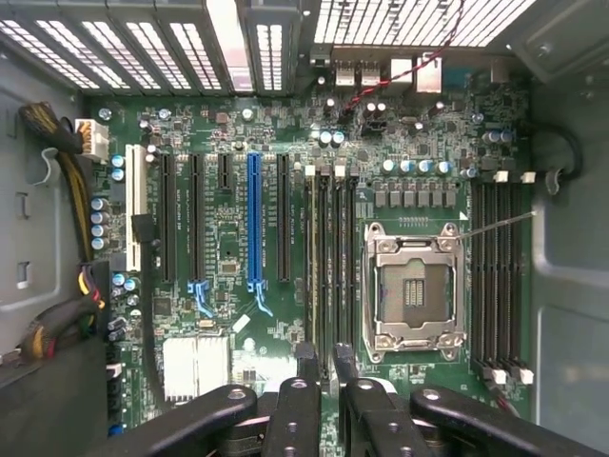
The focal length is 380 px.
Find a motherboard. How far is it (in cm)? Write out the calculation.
Position in the image: (314, 218)
Endpoints: (112, 282), (529, 259)
Size in the image = √((529 - 112)² + (282 - 259)²) = 418 px
Actual size ≈ 30.6 cm
Distance = focal length · actual size / size in the image = 380 · 30.6 / 418 = 27.8 cm
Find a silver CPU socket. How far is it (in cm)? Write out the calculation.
Position in the image: (413, 275)
Endpoints: (412, 236), (413, 350)
Size in the image = √((413 - 412)² + (350 - 236)²) = 114 px
Actual size ≈ 8.3 cm
Distance = focal length · actual size / size in the image = 380 · 8.3 / 114 = 27.7 cm
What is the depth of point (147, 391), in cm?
26.9
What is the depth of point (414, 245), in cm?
27.5
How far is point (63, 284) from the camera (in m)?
0.24
